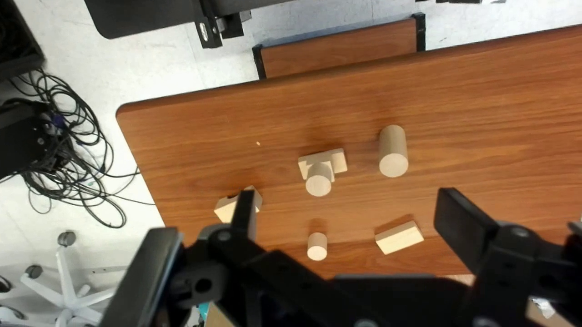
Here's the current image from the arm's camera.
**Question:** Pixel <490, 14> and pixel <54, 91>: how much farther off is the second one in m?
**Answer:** 0.35

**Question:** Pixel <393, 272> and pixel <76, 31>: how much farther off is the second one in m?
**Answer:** 0.78

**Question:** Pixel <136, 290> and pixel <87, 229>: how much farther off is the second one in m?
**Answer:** 1.81

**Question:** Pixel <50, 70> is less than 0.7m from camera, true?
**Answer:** no

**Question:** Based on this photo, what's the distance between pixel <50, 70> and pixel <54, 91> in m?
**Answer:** 0.09

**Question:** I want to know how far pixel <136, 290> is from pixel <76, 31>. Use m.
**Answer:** 1.59

